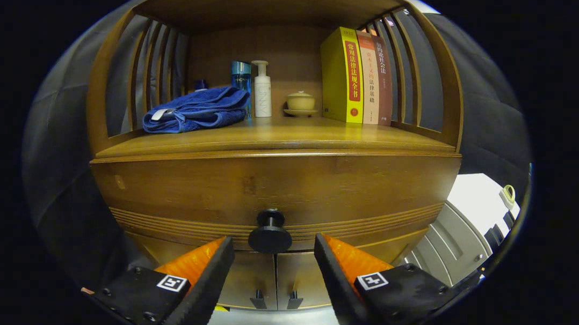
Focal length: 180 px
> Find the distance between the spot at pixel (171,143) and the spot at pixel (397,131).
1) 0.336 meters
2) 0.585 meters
1) 0.336 meters
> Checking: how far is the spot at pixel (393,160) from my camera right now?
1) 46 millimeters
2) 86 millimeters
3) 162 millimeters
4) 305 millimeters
3) 162 millimeters
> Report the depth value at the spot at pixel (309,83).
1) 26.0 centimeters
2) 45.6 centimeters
2) 45.6 centimeters
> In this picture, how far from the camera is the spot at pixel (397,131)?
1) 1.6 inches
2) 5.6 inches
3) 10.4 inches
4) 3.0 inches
3) 10.4 inches
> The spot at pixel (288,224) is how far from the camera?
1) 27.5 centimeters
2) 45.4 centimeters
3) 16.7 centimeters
3) 16.7 centimeters
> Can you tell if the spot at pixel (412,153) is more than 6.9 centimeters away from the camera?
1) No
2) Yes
2) Yes
